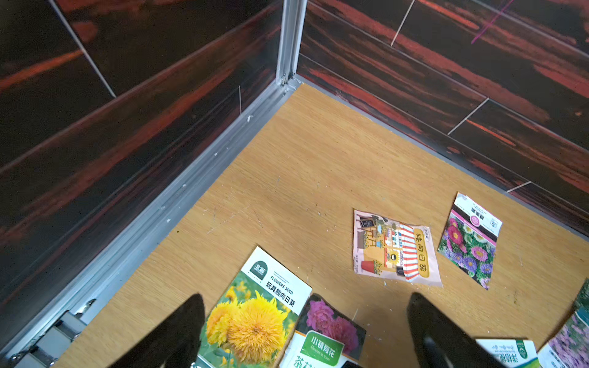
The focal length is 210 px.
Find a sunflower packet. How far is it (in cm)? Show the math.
Location: (252, 318)
Edges: (218, 301), (286, 342)
Apparent span = sqrt((286 - 218)^2 + (342 - 301)^2) = 79 px
Real span: about 11.5 cm
Distance = focal length * real span / apparent span = 210 * 11.5 / 79 = 30.6 cm
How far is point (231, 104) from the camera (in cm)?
47.0
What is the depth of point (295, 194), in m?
0.42
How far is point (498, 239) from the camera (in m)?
0.46
